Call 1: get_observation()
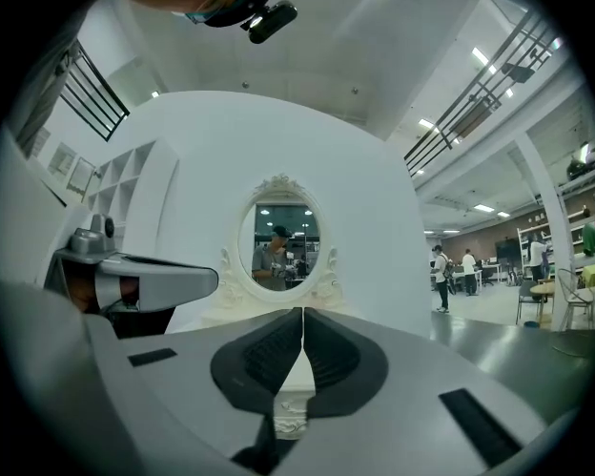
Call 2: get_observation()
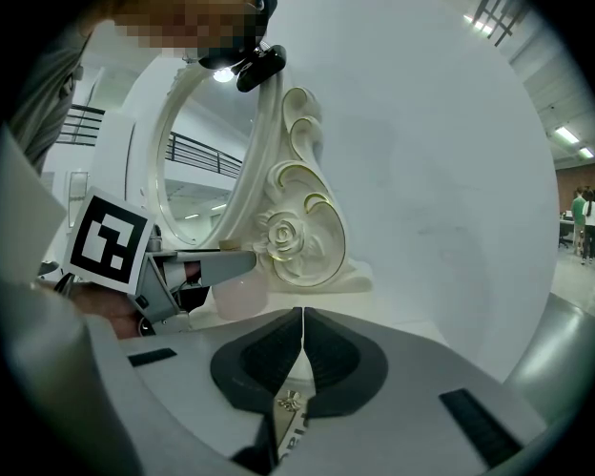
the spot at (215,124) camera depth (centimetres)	307.0
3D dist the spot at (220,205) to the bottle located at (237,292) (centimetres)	485.8
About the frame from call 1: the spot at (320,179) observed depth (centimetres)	86.2
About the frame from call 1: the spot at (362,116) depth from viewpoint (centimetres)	345.5
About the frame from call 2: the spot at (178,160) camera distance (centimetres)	251.5
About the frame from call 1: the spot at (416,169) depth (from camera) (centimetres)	263.4
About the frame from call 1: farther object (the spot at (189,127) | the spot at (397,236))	spot at (189,127)
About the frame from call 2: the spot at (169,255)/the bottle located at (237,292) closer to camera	spot at (169,255)
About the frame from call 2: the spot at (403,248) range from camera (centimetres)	16.9
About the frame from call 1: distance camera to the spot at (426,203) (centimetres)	268.8
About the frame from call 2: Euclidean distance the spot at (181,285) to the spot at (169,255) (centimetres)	3.3
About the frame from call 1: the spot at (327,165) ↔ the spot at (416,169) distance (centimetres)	335.1
